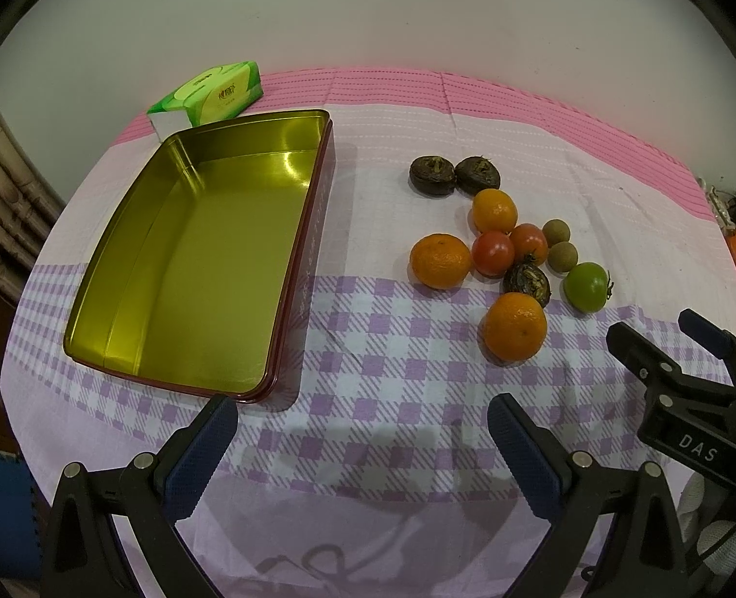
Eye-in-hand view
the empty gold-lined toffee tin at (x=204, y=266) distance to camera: 21 centimetres
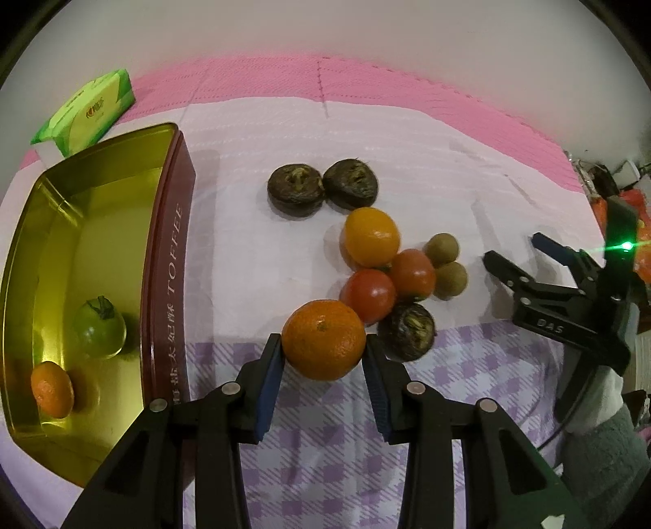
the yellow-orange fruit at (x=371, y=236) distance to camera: 14 centimetres
